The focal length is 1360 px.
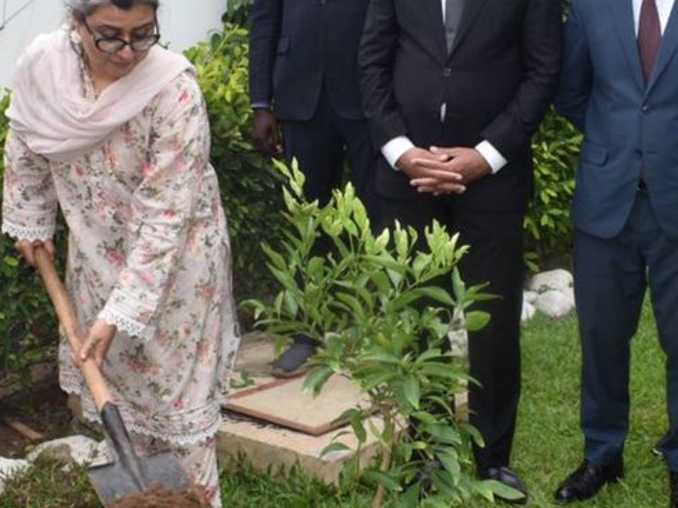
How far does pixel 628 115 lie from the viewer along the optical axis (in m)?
4.22

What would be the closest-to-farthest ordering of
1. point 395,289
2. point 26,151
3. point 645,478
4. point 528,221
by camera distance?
point 395,289, point 26,151, point 645,478, point 528,221

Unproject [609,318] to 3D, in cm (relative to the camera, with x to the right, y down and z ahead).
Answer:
(86, 20, 440)

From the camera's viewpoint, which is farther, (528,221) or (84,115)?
(528,221)

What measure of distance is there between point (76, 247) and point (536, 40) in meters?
1.57

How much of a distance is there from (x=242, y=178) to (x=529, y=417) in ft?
5.01

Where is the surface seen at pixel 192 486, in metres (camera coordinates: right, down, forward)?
(-0.42, 0.67, 3.91)

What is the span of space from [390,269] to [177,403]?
1098 millimetres

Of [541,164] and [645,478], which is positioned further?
[541,164]

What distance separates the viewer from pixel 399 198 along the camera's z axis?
4399 mm

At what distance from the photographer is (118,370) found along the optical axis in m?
3.93

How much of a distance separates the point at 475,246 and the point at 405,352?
1.18 meters

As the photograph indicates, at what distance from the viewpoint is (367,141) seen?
5.21 meters

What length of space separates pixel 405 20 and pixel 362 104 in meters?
0.37

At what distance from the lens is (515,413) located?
4525 mm

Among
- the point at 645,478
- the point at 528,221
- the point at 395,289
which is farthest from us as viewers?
the point at 528,221

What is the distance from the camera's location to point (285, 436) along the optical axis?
475 cm

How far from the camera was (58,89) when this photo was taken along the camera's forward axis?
366cm

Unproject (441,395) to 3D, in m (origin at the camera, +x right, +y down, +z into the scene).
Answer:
(0.28, 0.40, 3.85)

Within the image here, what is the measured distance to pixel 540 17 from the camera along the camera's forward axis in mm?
4279

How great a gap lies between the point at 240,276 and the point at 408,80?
1882 millimetres

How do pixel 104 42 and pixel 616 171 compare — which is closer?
pixel 104 42

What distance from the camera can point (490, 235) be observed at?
4.35 metres
